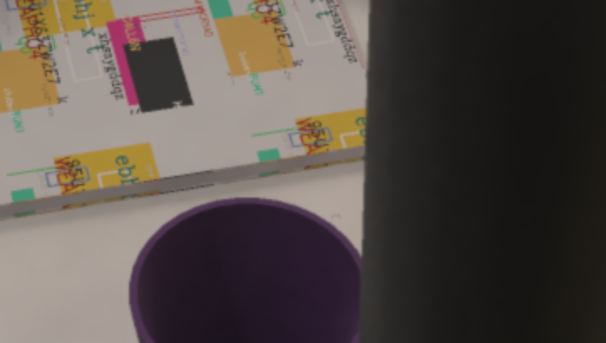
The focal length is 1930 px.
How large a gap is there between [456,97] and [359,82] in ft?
1.748

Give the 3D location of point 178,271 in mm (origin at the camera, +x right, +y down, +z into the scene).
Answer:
(-48, 38, 737)

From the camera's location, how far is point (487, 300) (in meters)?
0.397

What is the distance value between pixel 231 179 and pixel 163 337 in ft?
0.411

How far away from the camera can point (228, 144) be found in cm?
85.1

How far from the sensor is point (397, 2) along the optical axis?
1.129ft

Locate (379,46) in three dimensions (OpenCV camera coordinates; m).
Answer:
(0.014, -0.024, 0.368)

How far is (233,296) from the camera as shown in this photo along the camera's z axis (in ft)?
2.498

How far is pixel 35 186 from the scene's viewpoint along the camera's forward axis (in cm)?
83.0

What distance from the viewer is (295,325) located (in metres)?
0.764

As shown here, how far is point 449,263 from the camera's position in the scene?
1.287ft

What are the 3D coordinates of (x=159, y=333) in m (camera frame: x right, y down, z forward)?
(-0.055, 0.062, 0.740)

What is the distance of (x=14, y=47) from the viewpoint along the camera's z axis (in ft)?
2.892

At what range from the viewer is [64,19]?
0.895 meters
